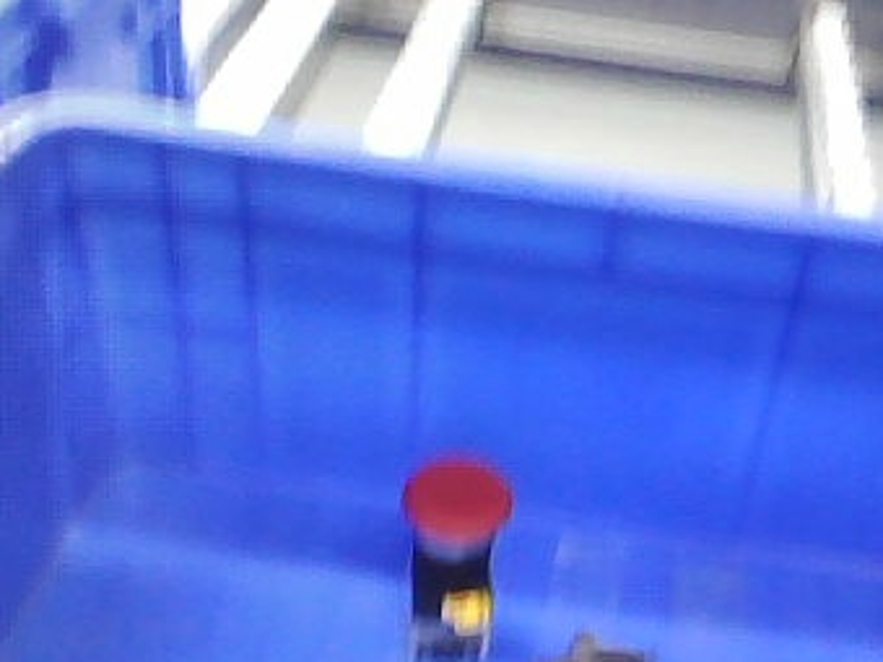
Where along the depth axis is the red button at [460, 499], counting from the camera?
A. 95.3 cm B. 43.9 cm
B.
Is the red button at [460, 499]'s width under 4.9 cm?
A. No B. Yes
B.
